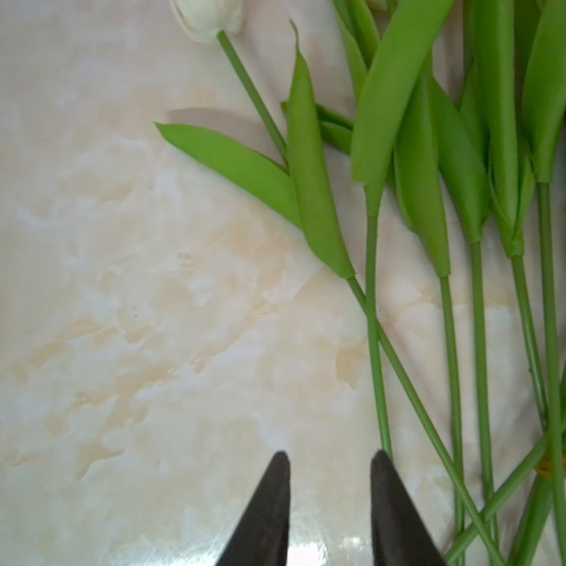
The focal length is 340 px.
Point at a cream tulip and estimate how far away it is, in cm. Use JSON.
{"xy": [206, 0], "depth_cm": 15.6}
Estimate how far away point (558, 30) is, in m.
0.137
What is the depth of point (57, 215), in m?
0.177
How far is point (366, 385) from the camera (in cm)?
17.3
